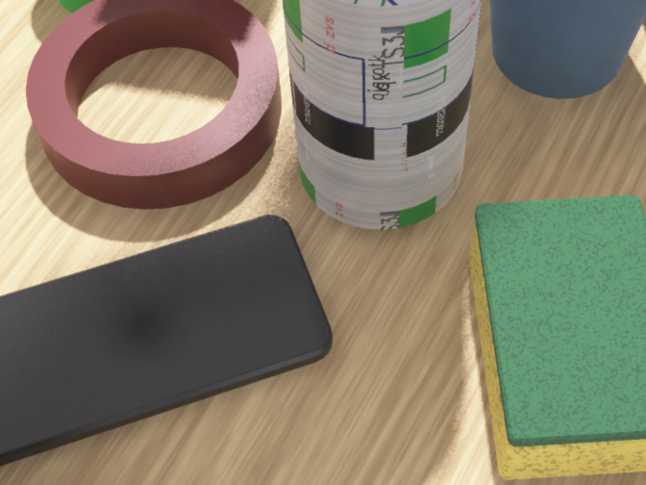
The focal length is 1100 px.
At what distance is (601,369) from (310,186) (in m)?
0.14

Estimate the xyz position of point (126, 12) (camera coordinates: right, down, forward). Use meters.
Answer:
(-0.089, -0.104, 0.498)

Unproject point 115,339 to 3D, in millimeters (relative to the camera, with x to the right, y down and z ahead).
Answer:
(-80, 37, 426)

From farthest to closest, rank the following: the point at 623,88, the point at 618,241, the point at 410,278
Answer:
1. the point at 623,88
2. the point at 410,278
3. the point at 618,241

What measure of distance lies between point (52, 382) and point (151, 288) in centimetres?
5.3

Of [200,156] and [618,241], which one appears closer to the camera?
[618,241]

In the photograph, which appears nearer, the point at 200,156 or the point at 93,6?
the point at 200,156

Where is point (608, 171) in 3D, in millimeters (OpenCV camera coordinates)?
(123, -30, 469)

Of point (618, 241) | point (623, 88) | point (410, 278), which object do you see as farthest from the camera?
point (623, 88)

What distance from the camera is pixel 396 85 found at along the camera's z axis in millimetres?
376

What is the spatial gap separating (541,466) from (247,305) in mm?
128

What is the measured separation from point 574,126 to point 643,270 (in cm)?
10.5

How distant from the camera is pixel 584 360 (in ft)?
1.25

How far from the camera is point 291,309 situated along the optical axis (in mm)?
430

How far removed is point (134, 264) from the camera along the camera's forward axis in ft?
1.46

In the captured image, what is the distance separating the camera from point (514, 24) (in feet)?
1.51

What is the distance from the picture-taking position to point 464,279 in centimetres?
44.3

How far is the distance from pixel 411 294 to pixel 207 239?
87mm

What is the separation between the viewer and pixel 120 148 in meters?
0.46

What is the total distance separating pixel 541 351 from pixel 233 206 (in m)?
0.15

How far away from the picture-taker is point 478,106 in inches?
19.36

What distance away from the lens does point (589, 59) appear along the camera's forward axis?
46.5cm

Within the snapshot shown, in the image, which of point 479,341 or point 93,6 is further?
point 93,6
